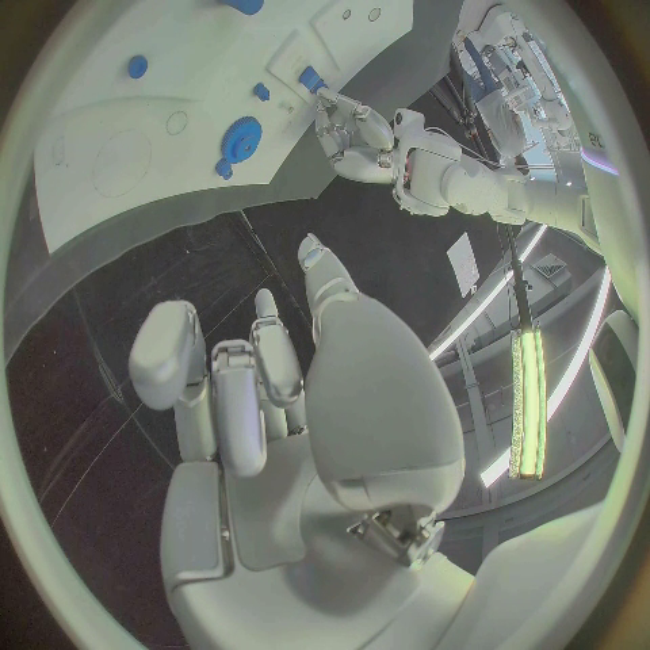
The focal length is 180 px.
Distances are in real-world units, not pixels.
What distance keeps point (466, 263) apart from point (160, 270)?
160.1cm

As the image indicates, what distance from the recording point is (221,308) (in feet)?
2.33

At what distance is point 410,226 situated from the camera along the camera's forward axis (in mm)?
869

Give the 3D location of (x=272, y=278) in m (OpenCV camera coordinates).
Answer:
(-0.245, -0.193, 0.939)

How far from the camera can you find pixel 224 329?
70.3 centimetres

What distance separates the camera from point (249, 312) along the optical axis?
0.81 meters

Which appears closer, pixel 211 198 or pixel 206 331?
pixel 211 198

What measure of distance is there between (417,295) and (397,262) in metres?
0.21

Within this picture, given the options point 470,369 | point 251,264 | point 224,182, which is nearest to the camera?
point 224,182

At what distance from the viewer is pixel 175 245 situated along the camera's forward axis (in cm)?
59.2

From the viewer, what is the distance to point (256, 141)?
0.647 feet

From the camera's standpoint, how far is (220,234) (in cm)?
75.3

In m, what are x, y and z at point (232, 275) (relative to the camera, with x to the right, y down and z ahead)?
(-0.397, -0.177, 0.772)

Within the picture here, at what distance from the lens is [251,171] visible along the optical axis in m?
0.28

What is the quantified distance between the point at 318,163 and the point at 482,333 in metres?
3.26

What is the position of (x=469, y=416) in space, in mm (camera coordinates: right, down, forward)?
(1891, 936, 1744)

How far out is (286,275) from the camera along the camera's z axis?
95.1cm

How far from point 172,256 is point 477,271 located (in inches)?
66.33

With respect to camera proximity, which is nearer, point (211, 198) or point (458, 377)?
point (211, 198)

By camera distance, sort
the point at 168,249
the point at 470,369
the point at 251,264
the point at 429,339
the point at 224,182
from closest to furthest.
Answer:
1. the point at 224,182
2. the point at 168,249
3. the point at 251,264
4. the point at 429,339
5. the point at 470,369

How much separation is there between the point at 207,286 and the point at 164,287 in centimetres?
18.1

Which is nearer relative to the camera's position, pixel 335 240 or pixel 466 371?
pixel 335 240

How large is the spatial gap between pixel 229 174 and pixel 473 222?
4.303ft
